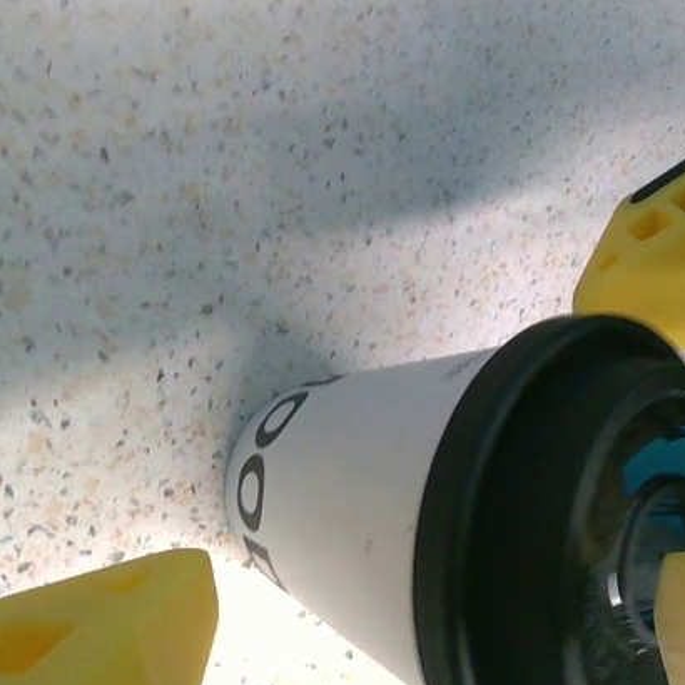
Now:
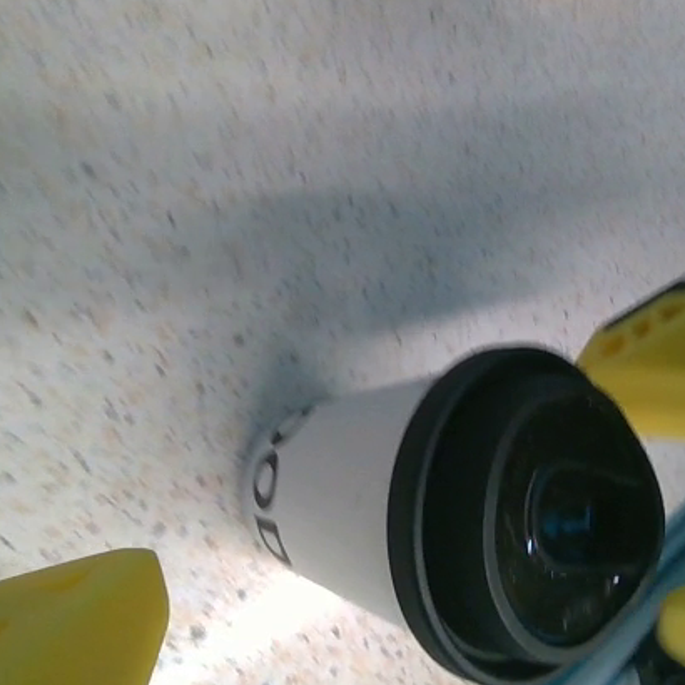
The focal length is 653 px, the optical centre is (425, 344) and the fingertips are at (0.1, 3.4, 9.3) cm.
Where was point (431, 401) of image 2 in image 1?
[475, 405]
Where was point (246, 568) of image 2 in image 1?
[235, 594]
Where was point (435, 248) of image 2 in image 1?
[453, 180]
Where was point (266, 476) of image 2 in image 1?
[251, 488]
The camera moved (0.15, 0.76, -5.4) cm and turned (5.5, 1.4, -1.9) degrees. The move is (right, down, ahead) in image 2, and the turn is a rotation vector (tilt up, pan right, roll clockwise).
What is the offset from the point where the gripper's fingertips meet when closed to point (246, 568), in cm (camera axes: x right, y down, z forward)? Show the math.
Same point in image 1: (235, 594)
Lens distortion: small
Without the rotation = (235, 594) rotated by (-5.5, -1.4, 1.9) degrees = (199, 664)
Disparity in y = 664 - 568 = 96 px
Pixels from centre = 664 - 344 = 320 px
Depth = (focal length * move down - pixels from centre * move ahead) / disparity = (653 * 0.76 - 320 * (-5.4)) / 96 = (496.28 - (-1728)) / 96 = 2224.28 / 96 = 23.2 cm
Right of the camera = (x - centre x) * depth / focal length = (246 - 425) * 23.2 / 653 = -6.4 cm
Down from the camera = (y - centre y) * depth / focal length = (568 - 344) * 23.2 / 653 = 8.0 cm
Offset = (right, down, depth) - fingertips = (-6.4, 8.0, 23.2) - (0.1, 3.4, 9.3) = (-6.5, 4.6, 13.9) cm
Between the fingers? no
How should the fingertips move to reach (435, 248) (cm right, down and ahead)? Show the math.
Same point in image 1: (453, 180)
Lens distortion: small
Without the rotation = (453, 180) rotated by (-5.5, -1.4, 1.9) degrees = (441, 246)
Disparity in x = 441 - 435 = 6 px, too small to triangulate
Estimated depth: about 31.1 cm
Right of the camera = (x - centre x) * depth / focal length = (435 - 425) * 31.1 / 653 = 0.5 cm
Down from the camera = (y - centre y) * depth / focal length = (248 - 344) * 31.1 / 653 = -4.6 cm
Offset = (right, down, depth) - fingertips = (0.5, -4.6, 31.1) - (0.1, 3.4, 9.3) = (0.4, -8.0, 21.8) cm
Between the fingers? no
